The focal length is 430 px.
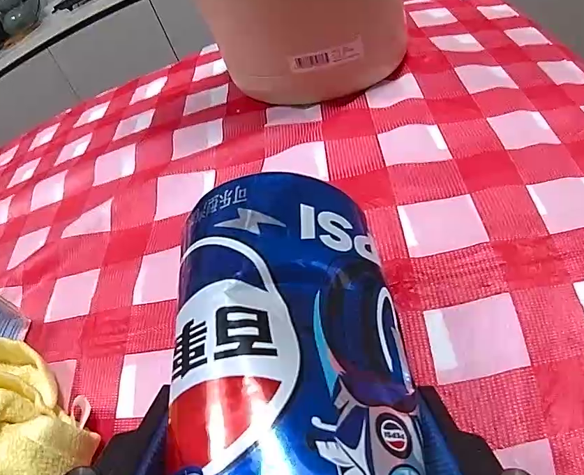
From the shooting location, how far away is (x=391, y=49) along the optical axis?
9.57 inches

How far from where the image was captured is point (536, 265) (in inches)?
5.91

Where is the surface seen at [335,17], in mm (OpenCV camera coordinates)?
(23, -123, 215)

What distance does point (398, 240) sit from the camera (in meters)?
0.176

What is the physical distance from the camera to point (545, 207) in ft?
0.546

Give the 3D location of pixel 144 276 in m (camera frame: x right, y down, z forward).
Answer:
(-0.072, 0.018, 0.202)

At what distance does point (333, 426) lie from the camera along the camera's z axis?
0.081 metres

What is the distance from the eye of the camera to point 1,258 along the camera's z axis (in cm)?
25.9

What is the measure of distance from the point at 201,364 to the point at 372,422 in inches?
1.60

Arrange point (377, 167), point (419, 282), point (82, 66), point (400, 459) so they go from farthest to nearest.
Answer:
point (82, 66), point (377, 167), point (419, 282), point (400, 459)

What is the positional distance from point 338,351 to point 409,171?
0.425ft

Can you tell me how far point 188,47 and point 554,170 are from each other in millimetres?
1465

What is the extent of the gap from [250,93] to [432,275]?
0.586 feet

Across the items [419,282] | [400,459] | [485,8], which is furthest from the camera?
[485,8]

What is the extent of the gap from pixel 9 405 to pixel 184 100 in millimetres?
257

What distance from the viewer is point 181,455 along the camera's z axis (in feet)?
0.272

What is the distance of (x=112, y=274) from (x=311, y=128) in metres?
0.136

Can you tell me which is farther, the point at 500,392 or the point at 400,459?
the point at 500,392

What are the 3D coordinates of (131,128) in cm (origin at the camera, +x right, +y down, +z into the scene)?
(-12.5, -8.8, 31.3)

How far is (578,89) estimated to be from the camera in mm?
214

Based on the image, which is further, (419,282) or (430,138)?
(430,138)

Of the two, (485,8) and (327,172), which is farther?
(485,8)

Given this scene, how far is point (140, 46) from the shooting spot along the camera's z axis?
4.511 ft
